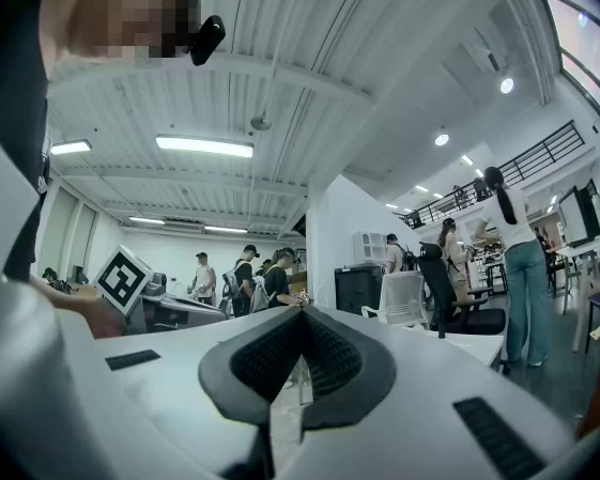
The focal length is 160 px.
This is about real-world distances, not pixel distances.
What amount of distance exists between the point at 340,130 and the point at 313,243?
161.3 centimetres

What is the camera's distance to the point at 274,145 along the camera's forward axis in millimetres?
2016

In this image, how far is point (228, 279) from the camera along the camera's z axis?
231.3 cm

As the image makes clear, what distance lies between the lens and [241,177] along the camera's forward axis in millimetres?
2702

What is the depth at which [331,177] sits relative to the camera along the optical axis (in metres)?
2.381

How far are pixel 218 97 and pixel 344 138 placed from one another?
1.496 metres

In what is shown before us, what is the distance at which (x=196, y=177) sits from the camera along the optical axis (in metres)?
2.458

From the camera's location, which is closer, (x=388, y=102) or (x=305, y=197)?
(x=388, y=102)

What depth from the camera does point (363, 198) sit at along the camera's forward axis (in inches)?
162.86

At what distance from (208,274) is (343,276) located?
2.573m

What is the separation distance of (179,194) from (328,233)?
135.56 inches

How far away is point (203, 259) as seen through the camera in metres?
3.051

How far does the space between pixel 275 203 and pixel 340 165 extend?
2.064 m

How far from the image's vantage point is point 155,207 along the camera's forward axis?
370.3cm

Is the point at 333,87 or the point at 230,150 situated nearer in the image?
the point at 333,87

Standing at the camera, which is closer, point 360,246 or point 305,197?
point 305,197

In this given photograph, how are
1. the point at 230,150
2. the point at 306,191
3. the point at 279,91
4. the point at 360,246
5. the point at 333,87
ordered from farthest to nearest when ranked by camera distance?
the point at 360,246, the point at 306,191, the point at 230,150, the point at 279,91, the point at 333,87

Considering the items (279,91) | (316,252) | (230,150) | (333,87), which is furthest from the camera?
(316,252)

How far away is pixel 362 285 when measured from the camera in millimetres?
1920

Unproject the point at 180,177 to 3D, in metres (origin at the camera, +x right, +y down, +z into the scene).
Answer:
(-2.118, -1.061, 2.366)

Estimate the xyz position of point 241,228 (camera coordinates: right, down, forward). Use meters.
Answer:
(-1.755, -0.339, 4.676)

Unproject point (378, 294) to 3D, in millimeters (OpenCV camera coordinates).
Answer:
(951, 680, 1834)

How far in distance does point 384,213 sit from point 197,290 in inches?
195.15
